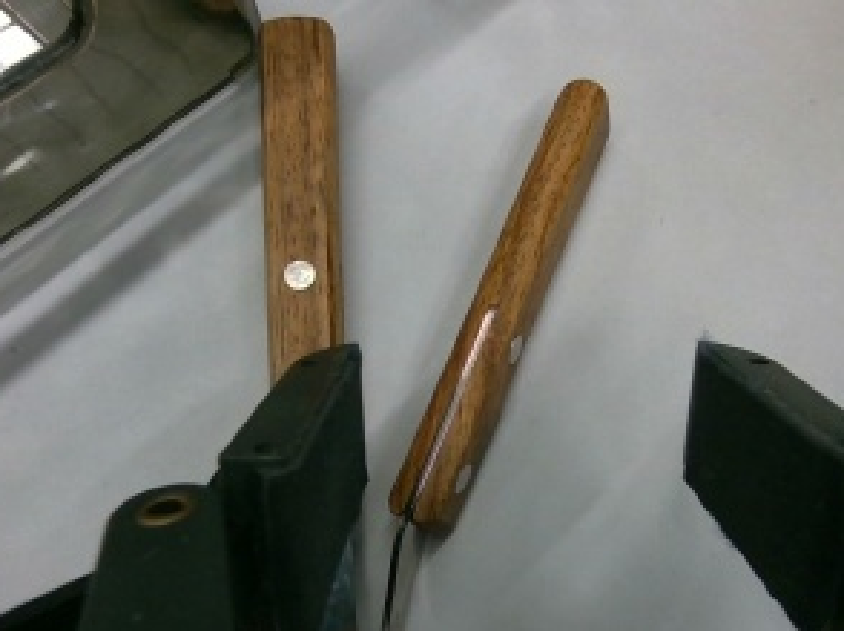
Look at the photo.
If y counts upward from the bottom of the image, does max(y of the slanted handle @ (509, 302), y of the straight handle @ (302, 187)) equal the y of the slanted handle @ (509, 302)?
no

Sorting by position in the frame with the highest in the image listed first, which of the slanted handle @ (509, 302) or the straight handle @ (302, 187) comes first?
the straight handle

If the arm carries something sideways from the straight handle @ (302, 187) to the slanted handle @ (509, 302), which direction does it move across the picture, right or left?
right

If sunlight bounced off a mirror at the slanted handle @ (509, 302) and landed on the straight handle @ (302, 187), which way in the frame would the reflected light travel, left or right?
left

